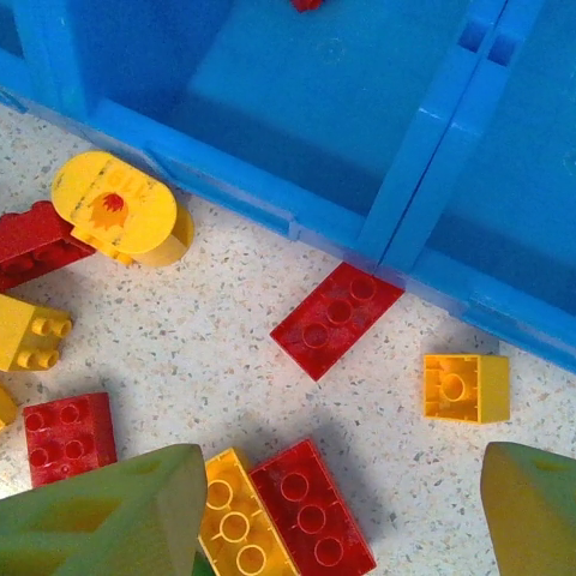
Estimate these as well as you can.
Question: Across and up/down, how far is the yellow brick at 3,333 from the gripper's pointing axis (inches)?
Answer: left by 6.0 in; down by 1.5 in

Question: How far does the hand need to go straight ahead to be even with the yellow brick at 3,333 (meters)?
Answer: 0.112 m

